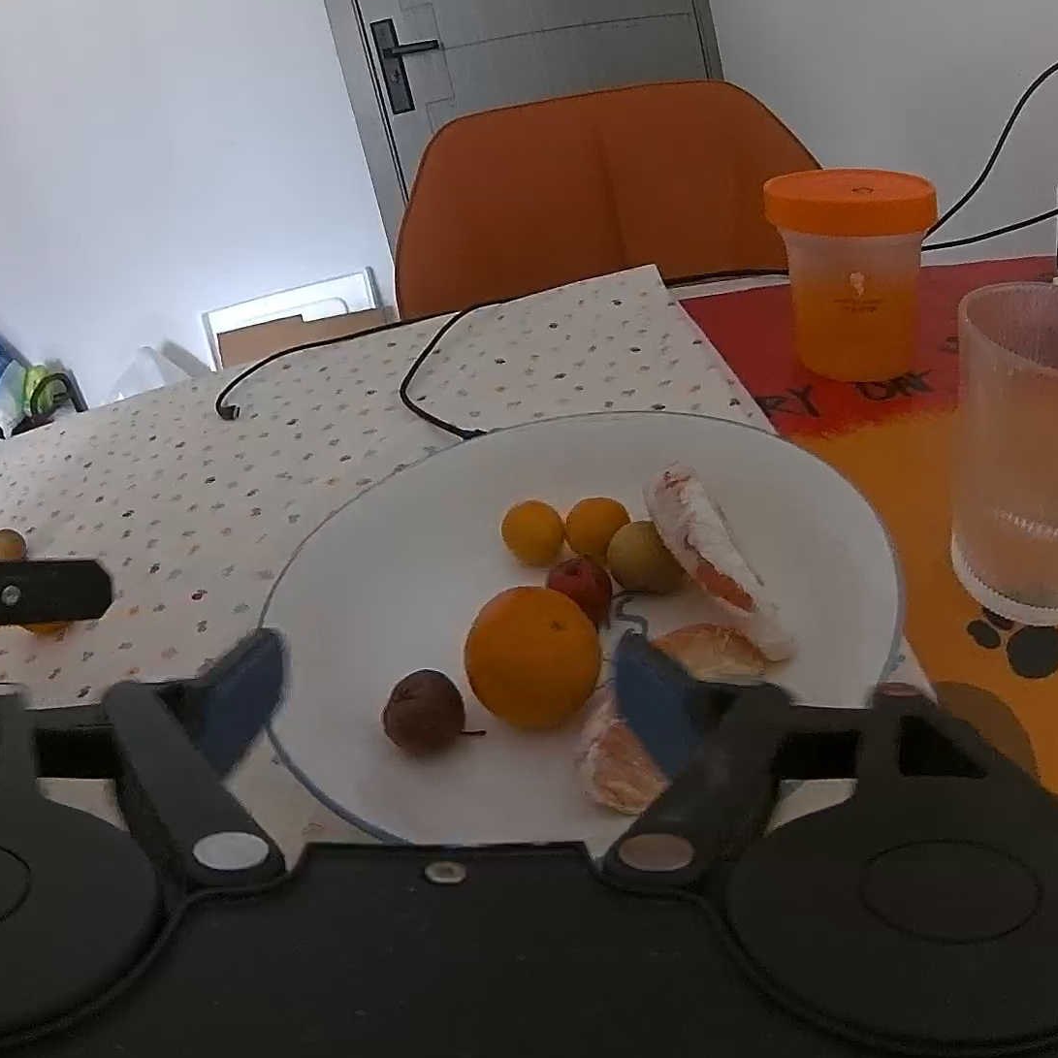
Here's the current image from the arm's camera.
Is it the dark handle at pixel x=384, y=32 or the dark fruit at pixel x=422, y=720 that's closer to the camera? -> The dark fruit sits closer.
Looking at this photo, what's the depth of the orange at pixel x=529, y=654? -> I'd estimate 0.196 metres.
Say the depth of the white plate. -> 0.260 metres from the camera.
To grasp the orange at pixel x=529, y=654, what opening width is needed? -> Probably around 0.040 metres.
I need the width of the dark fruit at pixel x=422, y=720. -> Roughly 0.024 metres.
